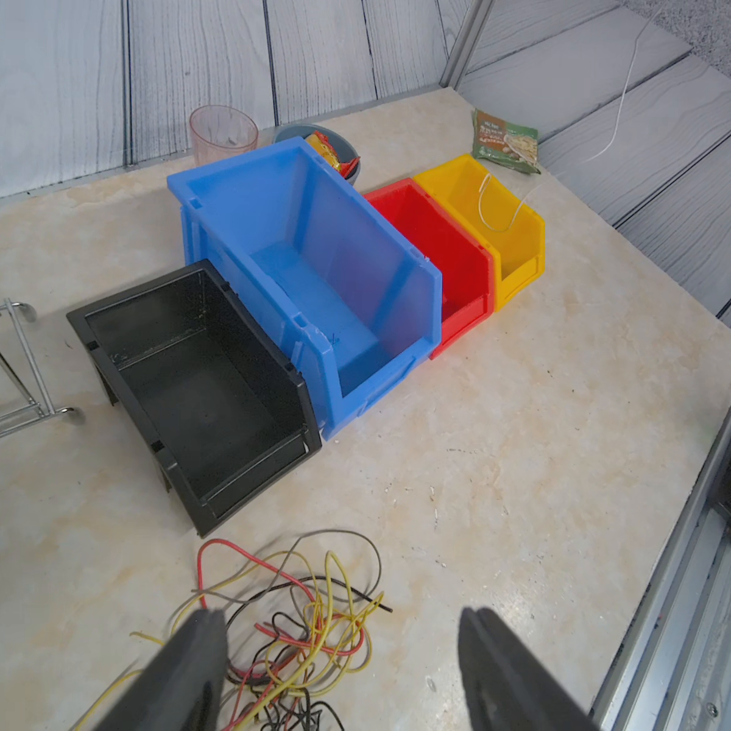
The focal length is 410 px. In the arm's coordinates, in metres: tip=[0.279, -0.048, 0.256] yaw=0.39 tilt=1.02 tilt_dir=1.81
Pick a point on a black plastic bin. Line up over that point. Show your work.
Black plastic bin: at (209, 389)
Spot straight below the gripper: (255, 639)
Offset right in the picture ≈ -0.059 m
Offset up in the picture ≈ 0.186 m
Picture right, in the arm's axes = (cos(yaw), sin(yaw)) = (cos(0.39), sin(0.39)) = (0.925, 0.380)
Picture up, in the arm's axes = (-sin(yaw), cos(yaw)) = (-0.380, 0.925)
Move = offset right × picture right + offset up × picture up = -0.059 × (0.925, 0.380) + 0.186 × (-0.380, 0.925) = (-0.125, 0.150) m
Target = tip + move = (0.279, -0.048) + (-0.125, 0.150) = (0.154, 0.102) m
Distance to move = √((-0.125)² + 0.150²) = 0.195 m
Lined up before moving (within 0.02 m)? 0.195 ≥ 0.02, so no
